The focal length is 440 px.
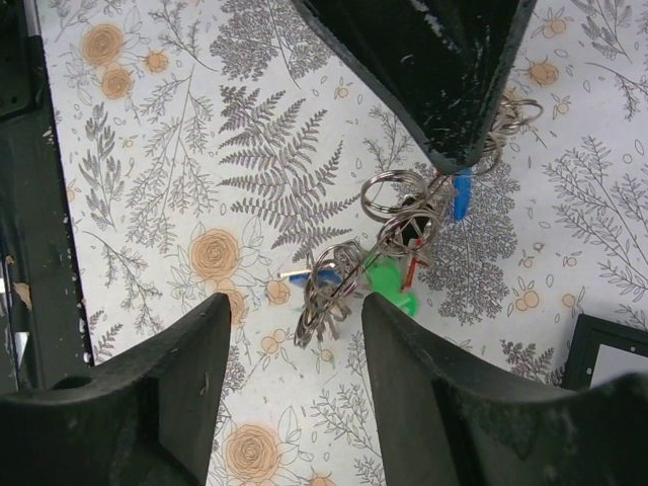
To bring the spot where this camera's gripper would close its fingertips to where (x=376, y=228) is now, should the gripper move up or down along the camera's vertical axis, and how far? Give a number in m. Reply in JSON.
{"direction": "up", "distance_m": 0.031}

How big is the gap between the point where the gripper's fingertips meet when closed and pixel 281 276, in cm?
17.8

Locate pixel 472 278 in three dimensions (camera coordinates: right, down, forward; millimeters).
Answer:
(103, 25, 313)

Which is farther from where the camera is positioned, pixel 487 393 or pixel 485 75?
pixel 485 75

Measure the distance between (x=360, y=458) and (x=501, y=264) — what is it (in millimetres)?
166

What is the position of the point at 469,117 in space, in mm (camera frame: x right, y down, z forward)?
(41, -36, 128)

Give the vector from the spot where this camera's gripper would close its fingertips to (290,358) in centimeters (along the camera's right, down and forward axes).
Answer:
(-1.5, 6.4, 16.7)

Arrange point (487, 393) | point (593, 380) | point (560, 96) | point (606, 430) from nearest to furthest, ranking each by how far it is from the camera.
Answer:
point (606, 430), point (487, 393), point (593, 380), point (560, 96)

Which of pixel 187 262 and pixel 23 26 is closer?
pixel 187 262

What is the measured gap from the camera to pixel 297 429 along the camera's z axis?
308 millimetres

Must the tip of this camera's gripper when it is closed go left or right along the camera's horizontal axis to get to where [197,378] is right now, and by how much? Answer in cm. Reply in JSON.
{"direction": "left", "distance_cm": 1.9}

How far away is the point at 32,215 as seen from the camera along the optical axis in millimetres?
352

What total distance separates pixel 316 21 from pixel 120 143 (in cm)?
29.7

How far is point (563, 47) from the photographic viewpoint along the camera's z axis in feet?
1.087

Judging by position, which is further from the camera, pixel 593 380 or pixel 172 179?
pixel 172 179

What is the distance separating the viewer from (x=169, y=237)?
0.338m

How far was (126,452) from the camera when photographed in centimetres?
6.0

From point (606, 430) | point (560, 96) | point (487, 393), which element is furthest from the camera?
point (560, 96)

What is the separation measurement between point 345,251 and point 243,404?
13.4 cm

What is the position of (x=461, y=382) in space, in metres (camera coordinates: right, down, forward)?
(0.023, 0.024, 0.075)

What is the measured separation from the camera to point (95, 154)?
35.5 centimetres

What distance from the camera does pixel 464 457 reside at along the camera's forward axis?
0.200 feet

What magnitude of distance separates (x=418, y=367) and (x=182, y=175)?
302 mm

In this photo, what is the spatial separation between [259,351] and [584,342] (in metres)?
0.214

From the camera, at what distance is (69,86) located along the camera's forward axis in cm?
36.7

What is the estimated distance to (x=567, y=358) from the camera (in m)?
0.282

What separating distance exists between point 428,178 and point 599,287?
0.135 meters
